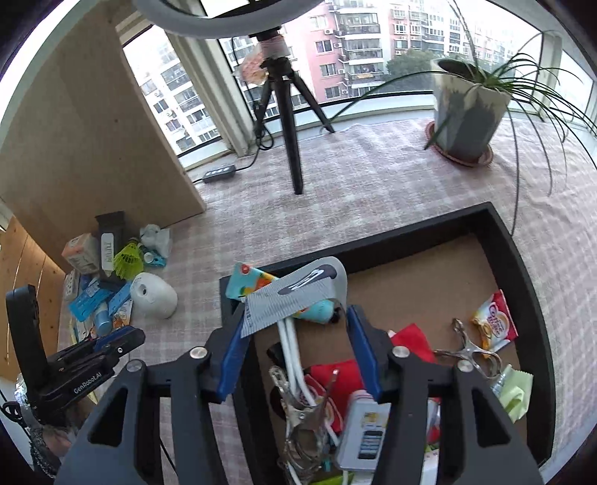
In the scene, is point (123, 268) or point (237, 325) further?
point (123, 268)

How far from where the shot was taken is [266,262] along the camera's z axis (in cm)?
27.5

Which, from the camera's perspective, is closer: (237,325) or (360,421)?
(237,325)

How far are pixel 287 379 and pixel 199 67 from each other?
40.8cm

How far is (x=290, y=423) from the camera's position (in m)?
0.158

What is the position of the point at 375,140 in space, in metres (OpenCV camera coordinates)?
(0.126, -0.181, 0.336)

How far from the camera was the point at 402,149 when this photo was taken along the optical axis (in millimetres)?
317

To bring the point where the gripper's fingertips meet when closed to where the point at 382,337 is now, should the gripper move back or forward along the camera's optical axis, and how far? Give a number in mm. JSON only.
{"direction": "back", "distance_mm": 43}

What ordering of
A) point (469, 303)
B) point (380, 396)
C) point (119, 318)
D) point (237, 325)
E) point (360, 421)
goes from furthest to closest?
point (119, 318)
point (469, 303)
point (360, 421)
point (237, 325)
point (380, 396)

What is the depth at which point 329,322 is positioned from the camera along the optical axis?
22.3 cm

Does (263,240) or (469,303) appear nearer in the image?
(469,303)

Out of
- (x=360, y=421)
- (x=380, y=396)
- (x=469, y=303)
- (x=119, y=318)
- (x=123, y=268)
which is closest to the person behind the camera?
(x=380, y=396)

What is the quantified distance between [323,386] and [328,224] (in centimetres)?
18.5

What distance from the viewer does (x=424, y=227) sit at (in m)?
0.203

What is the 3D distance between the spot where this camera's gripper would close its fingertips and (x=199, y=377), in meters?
0.074

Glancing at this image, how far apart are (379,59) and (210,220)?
488mm

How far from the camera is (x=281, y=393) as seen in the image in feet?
0.577

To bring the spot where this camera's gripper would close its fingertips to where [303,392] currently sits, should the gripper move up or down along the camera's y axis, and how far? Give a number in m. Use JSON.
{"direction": "down", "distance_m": 0.088}

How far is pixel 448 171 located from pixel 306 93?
23.9 cm

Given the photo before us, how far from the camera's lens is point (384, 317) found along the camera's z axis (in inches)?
8.41

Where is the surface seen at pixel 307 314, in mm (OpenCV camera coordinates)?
(8, 61, 211)

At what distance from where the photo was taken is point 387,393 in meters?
0.063

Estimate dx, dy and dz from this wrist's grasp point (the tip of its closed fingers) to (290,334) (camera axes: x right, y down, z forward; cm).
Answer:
(-1.0, 4.3, 7.6)

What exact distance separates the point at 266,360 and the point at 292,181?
23.0cm

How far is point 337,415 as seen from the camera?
0.153m

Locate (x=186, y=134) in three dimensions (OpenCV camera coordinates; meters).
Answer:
(-0.238, -0.243, 0.400)

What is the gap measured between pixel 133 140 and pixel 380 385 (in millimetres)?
363
